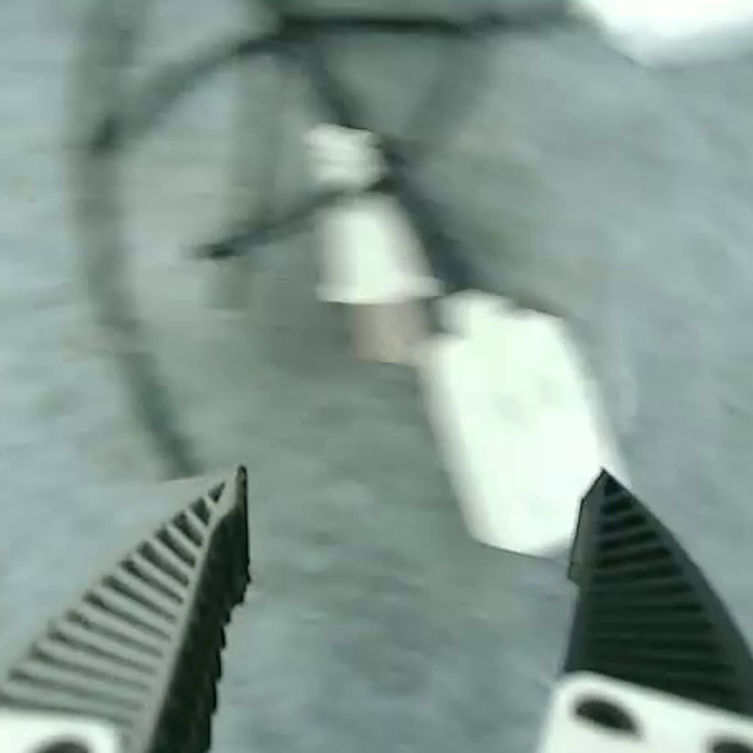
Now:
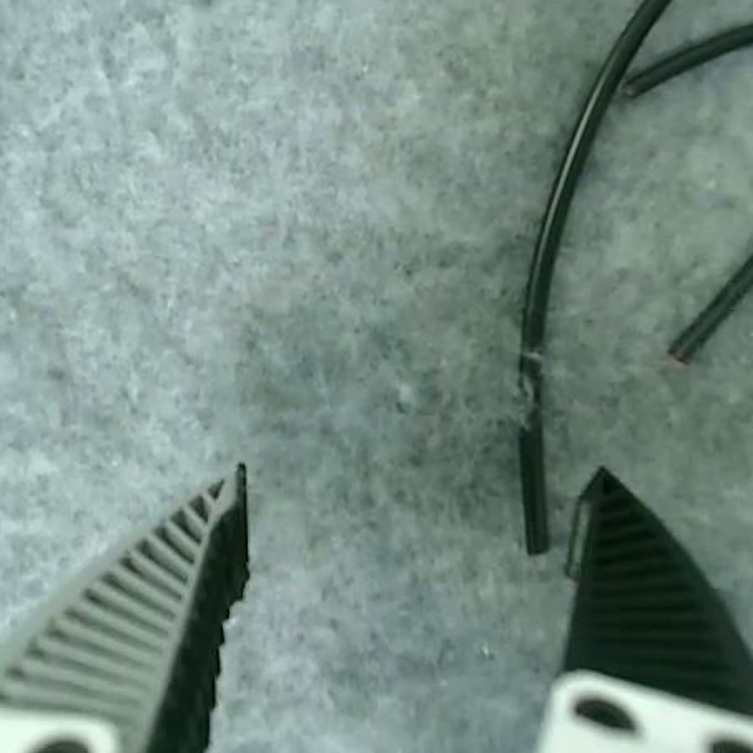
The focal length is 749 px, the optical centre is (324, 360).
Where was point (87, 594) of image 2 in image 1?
on the gripper
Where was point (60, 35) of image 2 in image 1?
out of view
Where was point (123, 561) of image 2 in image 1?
on the gripper
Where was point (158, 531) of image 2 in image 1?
on the gripper
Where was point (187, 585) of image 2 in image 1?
on the gripper
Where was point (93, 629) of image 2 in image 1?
on the gripper
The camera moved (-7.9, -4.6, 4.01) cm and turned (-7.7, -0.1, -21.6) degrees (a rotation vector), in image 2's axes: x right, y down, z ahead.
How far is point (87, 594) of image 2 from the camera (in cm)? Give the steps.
In image 1: it moves with the camera, so can't triangulate
Depth by eye: about 8.7 cm
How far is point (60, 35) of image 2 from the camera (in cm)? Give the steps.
In image 1: out of view, so can't triangulate
Depth by eye: about 12.5 cm
